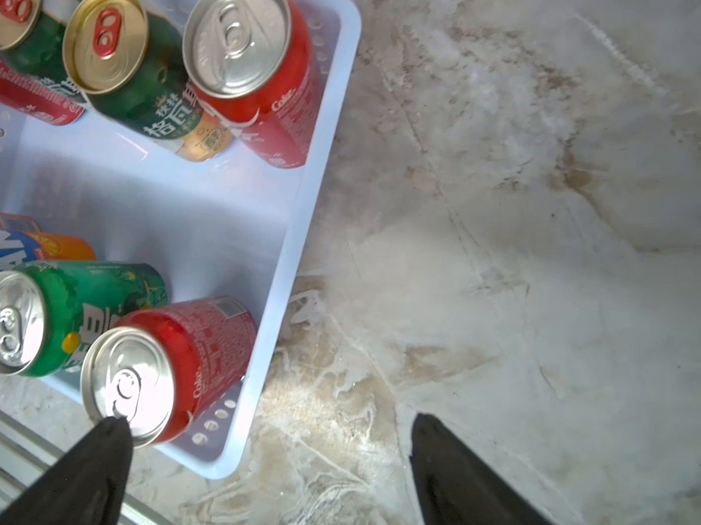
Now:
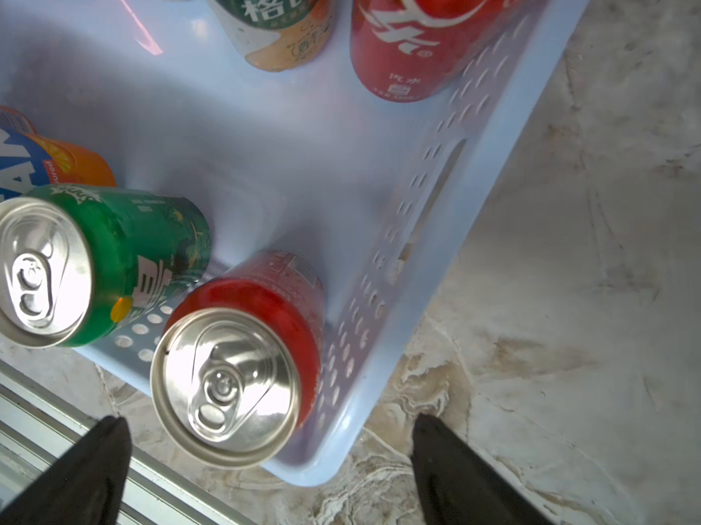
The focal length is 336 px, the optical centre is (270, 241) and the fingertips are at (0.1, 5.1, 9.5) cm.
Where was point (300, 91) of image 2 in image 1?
[223, 171]
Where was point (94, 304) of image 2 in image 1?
[47, 339]
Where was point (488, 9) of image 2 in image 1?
[265, 112]
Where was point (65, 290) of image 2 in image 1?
[29, 331]
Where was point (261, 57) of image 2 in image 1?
[184, 154]
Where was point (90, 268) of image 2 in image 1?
[44, 314]
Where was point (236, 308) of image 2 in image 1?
[132, 327]
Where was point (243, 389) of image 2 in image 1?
[140, 387]
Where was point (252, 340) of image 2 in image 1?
[148, 350]
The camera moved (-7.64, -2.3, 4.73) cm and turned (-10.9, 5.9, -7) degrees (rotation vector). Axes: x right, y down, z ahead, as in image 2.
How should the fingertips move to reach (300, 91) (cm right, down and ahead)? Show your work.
Match in image 1: (223, 171)
Lens distortion: small
Corrected for the turn = (223, 171) rotated by (10.9, -5.9, 7) degrees = (197, 91)
Parallax in x = 197 − 300 = -103 px
Pixels from centre = 197 − 270 = -73 px
Depth = (focal length × move right − pixels from centre × move ahead) / parallax = (336 × (-7.64) − (-73) × 4.73) / (-103) = (-2567.04 − (-345.29)) / (-103) = -2221.75 / (-103) = 21.6 cm
Right of the camera ≈ 1.9 cm
Down from the camera ≈ -9.0 cm
From the fingertips = (right, down, depth) − fingertips = (1.9, -9.0, 21.6) − (0.1, 5.1, 9.5) = (1.8, -14.1, 12.1) cm
Would the fingertips close on that exact spot? no
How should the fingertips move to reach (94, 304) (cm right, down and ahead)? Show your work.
Match in image 1: (47, 339)
Lens distortion: small
Corrected for the turn = (47, 339) rotated by (10.9, -5.9, 7) degrees = (-6, 247)
Parallax in x = -6 − 94 = -100 px
Pixels from centre = -6 − 270 = -276 px
Depth = (focal length × move right − pixels from centre × move ahead) / parallax = (336 × (-7.64) − (-276) × 4.73) / (-100) = (-2567.04 − (-1305.48)) / (-100) = -1261.56 / (-100) = 12.6 cm
Right of the camera ≈ -6.6 cm
Down from the camera ≈ 2.2 cm
From the fingertips = (right, down, depth) − fingertips = (-6.6, 2.2, 12.6) − (0.1, 5.1, 9.5) = (-6.7, -2.9, 3.1) cm
Would the fingertips close on that exact spot? no
